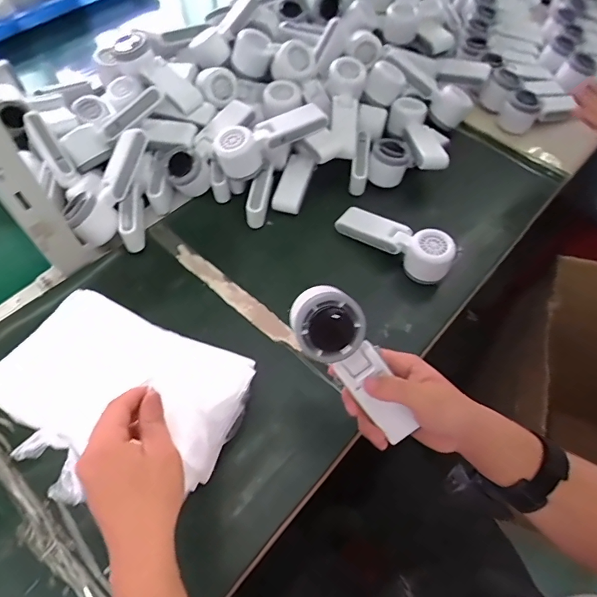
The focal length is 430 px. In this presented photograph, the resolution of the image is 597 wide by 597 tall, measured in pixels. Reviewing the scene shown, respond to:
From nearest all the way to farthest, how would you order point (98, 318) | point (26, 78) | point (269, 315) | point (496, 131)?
1. point (98, 318)
2. point (269, 315)
3. point (496, 131)
4. point (26, 78)

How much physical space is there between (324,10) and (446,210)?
41.6 centimetres

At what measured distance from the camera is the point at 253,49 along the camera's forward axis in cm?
68.3

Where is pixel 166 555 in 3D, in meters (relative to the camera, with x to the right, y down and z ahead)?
(-0.093, 0.180, 0.302)

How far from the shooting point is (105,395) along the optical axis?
458mm

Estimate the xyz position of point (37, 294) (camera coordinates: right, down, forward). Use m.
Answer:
(-0.344, -0.005, 0.568)

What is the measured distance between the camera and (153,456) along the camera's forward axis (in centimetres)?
32.8

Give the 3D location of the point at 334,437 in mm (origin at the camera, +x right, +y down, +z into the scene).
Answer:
(52, 198, 616)

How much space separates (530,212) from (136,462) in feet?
2.378

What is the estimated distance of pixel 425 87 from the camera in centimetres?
72.0

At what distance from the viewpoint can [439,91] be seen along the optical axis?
0.739 metres

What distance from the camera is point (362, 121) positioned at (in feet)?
2.252

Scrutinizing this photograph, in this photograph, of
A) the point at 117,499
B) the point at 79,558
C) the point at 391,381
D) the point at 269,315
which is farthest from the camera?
the point at 269,315

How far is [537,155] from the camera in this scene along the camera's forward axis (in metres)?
0.743

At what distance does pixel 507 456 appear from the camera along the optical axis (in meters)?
0.396

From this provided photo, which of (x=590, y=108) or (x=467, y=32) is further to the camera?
(x=467, y=32)

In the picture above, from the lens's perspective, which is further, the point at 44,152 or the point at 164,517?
the point at 44,152

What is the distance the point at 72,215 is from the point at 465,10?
0.874 meters

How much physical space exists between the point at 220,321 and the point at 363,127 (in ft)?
1.259

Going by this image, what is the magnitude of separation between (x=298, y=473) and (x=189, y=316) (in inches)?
10.68

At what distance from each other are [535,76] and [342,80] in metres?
0.388

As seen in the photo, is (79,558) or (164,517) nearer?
(164,517)

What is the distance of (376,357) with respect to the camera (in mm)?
380
